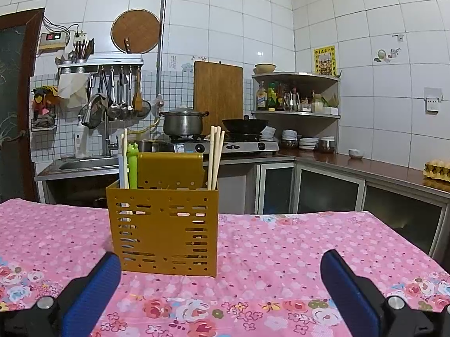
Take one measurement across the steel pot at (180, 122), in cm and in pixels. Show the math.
Physical size ≈ 16.0 cm
Opposite edges: (184, 108), (184, 135)
Apparent size = 135 - 108 = 27 px
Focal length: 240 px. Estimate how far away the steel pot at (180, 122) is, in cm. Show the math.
Distance = focal length · physical size / apparent size = 240 · 16.0 / 27 = 142.2 cm
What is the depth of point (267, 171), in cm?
147.3
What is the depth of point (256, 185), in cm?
145.8
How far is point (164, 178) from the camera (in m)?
0.37
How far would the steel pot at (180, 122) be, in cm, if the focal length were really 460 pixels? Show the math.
Distance = focal length · physical size / apparent size = 460 · 16.0 / 27 = 272.6 cm
